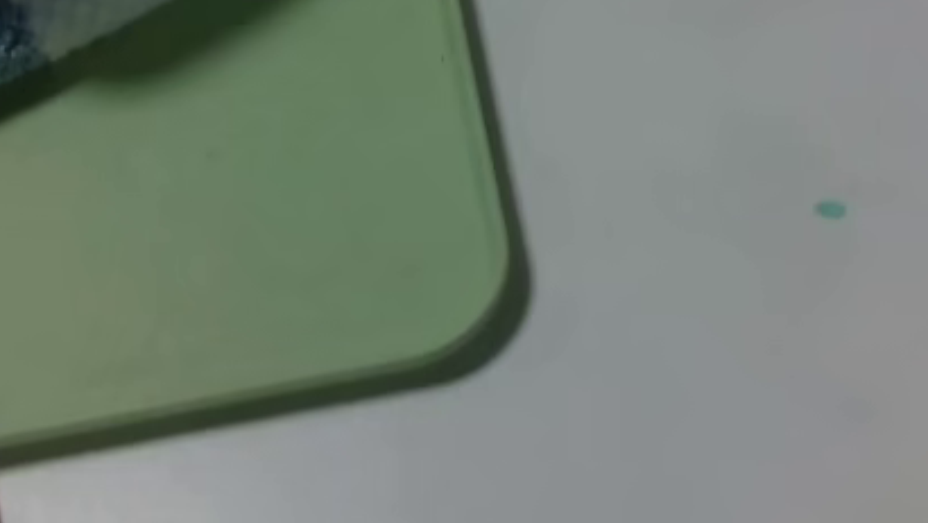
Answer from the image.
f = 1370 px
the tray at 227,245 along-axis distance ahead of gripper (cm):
25.3
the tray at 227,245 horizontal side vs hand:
left
